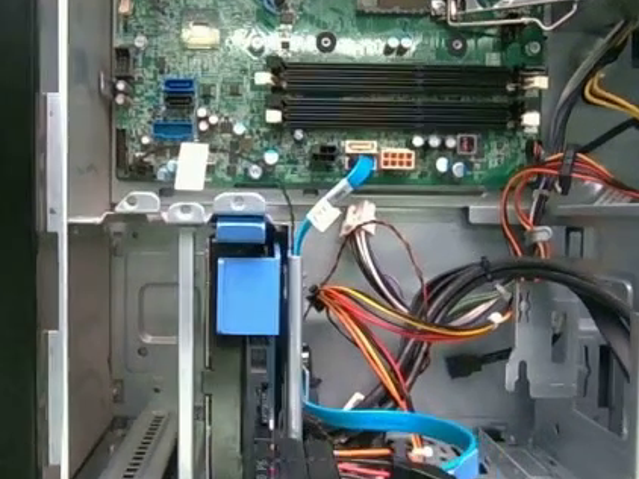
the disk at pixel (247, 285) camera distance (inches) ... 8.0
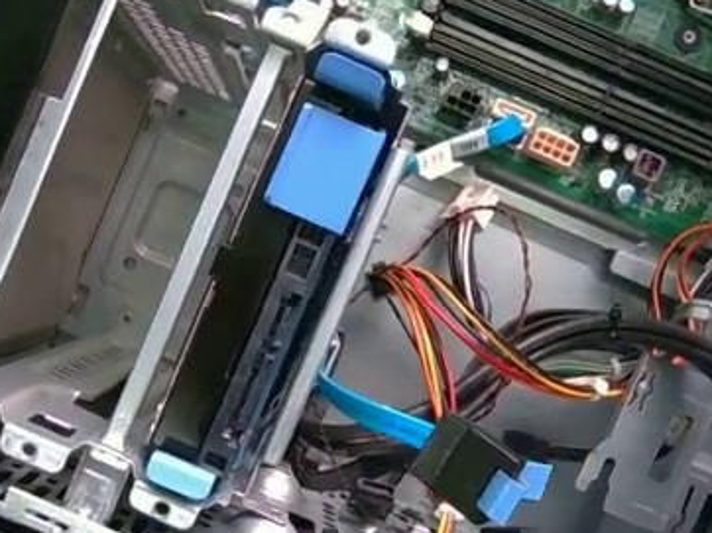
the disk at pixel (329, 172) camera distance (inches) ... 7.5
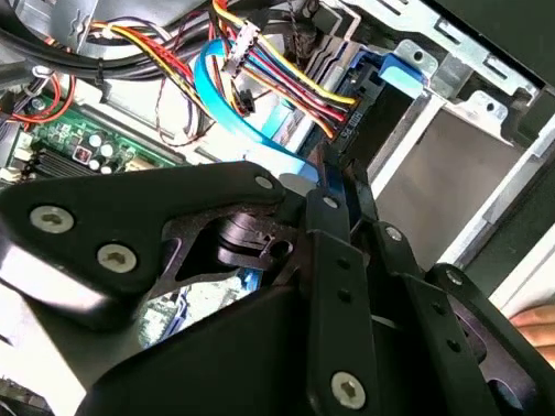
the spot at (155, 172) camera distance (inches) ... 3.8
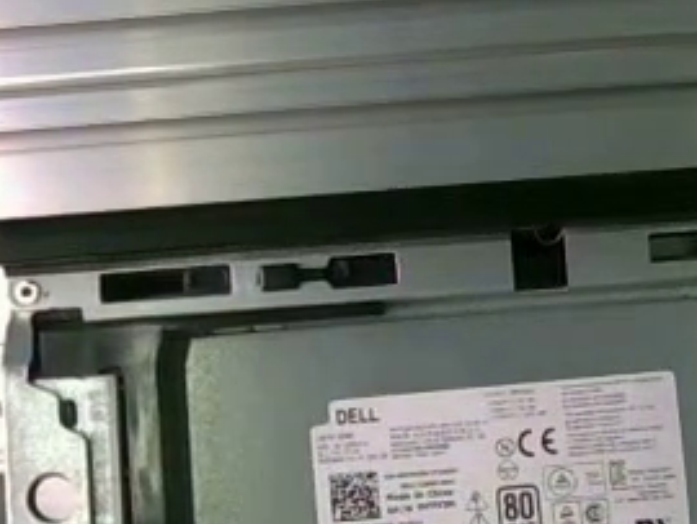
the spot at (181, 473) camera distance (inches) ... 8.3
